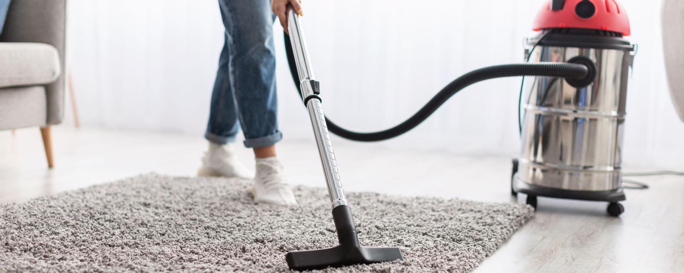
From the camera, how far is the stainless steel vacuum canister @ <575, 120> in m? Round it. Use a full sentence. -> From the lens, the stainless steel vacuum canister @ <575, 120> is about 2.7 m away.
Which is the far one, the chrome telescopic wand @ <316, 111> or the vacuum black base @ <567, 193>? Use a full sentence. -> Of the chrome telescopic wand @ <316, 111> and the vacuum black base @ <567, 193>, the one with the larger depth is the vacuum black base.
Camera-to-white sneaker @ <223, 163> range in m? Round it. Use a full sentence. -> The white sneaker @ <223, 163> has a depth from the camera of 3.1 m.
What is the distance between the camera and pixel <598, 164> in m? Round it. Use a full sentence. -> The z-distance from the camera to pixel <598, 164> is 2.7 m.
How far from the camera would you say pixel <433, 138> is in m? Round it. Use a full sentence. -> The camera is separated from pixel <433, 138> by 4.0 m.
